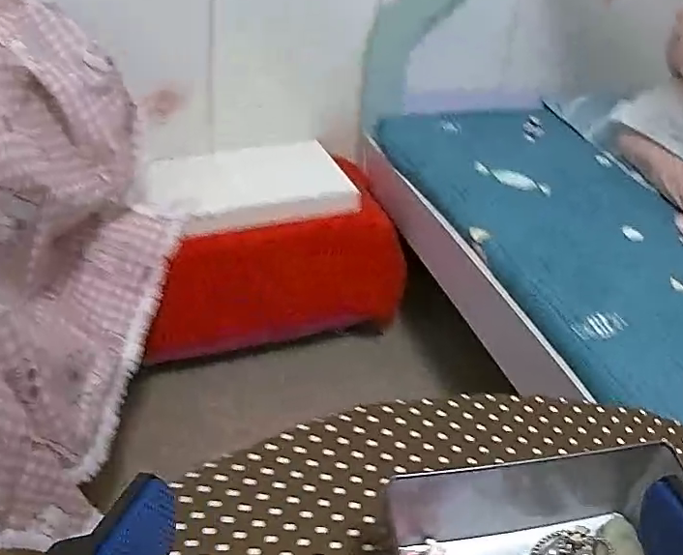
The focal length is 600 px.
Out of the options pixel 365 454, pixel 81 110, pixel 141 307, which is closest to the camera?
pixel 365 454

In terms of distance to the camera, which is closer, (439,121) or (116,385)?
(116,385)

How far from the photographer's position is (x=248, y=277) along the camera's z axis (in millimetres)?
1219

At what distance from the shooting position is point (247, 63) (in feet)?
4.350

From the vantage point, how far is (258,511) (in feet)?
0.960

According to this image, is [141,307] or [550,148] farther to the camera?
[550,148]

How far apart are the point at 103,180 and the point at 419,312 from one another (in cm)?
87.4

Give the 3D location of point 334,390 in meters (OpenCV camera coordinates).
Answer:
(-0.018, 0.251, 1.314)

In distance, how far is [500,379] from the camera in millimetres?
1350

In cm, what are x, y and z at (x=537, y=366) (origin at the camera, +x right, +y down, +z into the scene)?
(30.8, 14.0, 89.5)

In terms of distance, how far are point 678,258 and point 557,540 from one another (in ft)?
3.134

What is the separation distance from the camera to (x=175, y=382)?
1307 mm

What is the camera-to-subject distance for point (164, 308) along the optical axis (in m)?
1.185

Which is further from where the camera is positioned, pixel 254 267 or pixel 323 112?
pixel 323 112

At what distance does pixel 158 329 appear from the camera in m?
1.207

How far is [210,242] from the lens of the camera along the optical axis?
3.817 feet

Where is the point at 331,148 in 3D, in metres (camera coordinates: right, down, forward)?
(-0.030, -0.336, 1.523)

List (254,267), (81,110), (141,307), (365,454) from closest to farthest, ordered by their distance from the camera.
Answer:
(365,454)
(81,110)
(141,307)
(254,267)

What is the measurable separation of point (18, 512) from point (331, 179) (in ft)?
2.990

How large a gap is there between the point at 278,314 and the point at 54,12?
792mm

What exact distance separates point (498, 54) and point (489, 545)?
146.6cm

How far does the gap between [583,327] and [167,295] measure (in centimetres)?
79.3

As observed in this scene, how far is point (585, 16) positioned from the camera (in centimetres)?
148.4
